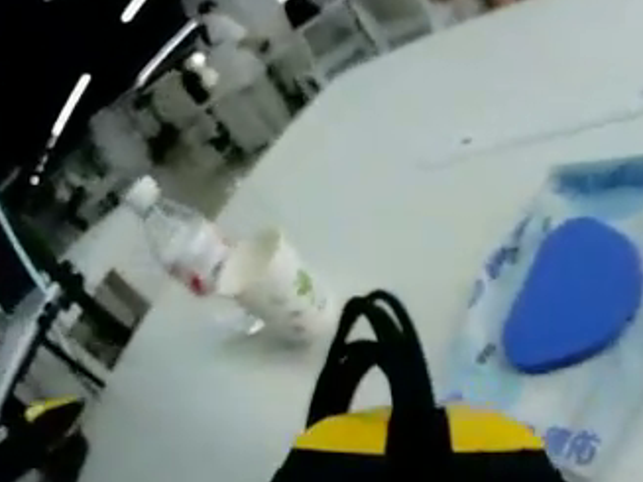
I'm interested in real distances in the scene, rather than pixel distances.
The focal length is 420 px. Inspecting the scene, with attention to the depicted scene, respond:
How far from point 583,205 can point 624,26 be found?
38.2cm

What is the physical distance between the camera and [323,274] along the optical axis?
15.85 inches

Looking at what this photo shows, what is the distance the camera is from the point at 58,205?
4751 mm

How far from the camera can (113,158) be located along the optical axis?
5156 mm

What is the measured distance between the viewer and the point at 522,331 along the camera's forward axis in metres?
0.210

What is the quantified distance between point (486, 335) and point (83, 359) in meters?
1.728

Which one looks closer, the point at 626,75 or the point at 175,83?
the point at 626,75

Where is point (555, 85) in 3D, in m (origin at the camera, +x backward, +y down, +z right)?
(-0.395, -0.178, 0.259)

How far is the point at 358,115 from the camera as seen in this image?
70.9 centimetres

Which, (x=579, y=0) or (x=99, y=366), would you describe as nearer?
(x=579, y=0)

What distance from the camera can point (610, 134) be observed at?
0.927 feet

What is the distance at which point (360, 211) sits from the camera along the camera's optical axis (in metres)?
0.447

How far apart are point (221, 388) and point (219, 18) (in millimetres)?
3498

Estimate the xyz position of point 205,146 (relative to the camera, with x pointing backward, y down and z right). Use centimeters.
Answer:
(-503.5, -115.1, -149.4)

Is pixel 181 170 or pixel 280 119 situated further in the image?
pixel 181 170

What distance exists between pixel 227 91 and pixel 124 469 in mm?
3539

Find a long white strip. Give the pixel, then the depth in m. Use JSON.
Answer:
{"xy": [559, 128], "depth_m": 0.334}

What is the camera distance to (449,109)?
51.0cm

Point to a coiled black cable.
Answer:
(364, 355)
